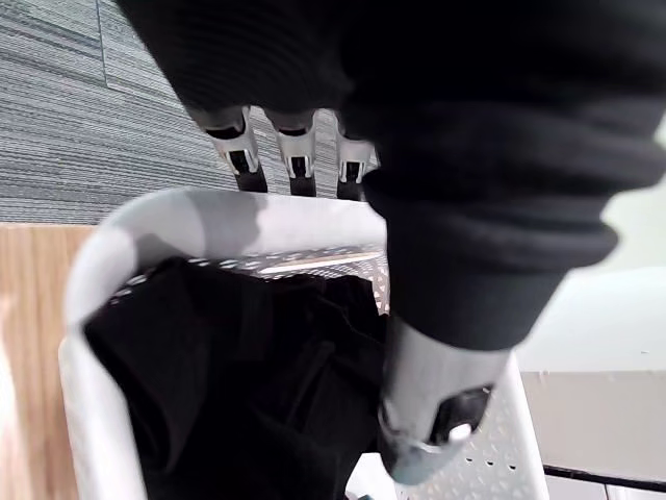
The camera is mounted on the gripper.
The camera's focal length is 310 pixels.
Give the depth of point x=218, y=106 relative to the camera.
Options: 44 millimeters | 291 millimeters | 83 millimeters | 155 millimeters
83 millimeters

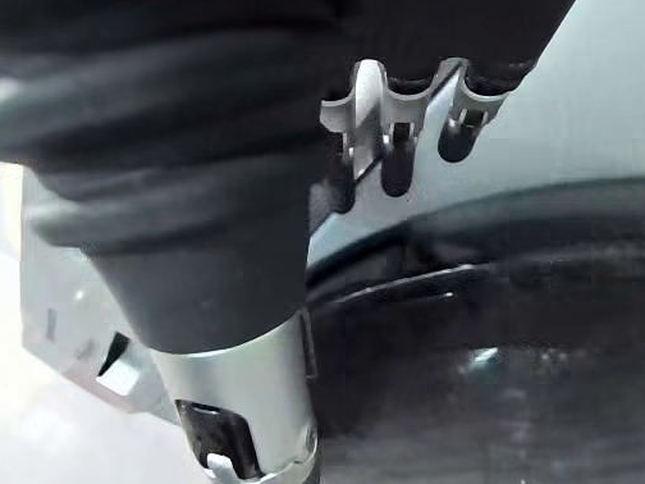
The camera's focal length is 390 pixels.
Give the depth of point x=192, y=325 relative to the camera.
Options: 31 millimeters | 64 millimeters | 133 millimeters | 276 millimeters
64 millimeters

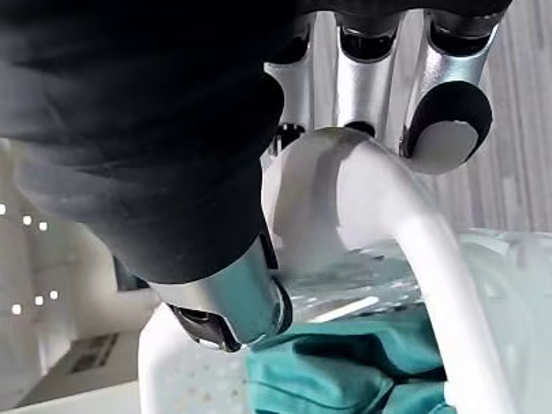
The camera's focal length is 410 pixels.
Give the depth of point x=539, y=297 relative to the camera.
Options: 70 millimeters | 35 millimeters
70 millimeters

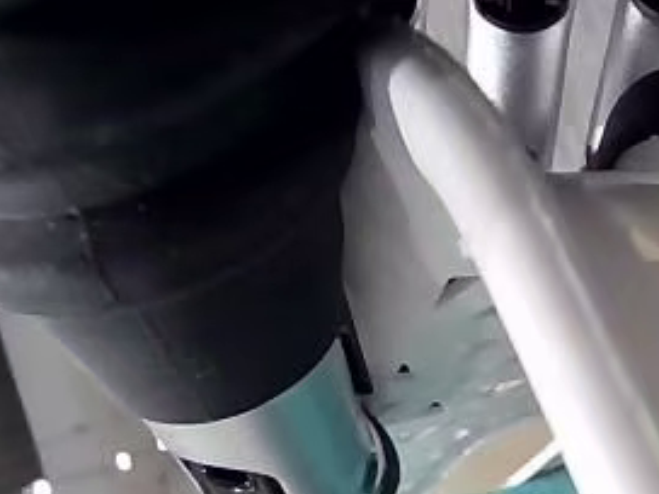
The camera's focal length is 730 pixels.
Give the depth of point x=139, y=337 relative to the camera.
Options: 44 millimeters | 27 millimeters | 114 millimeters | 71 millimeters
71 millimeters

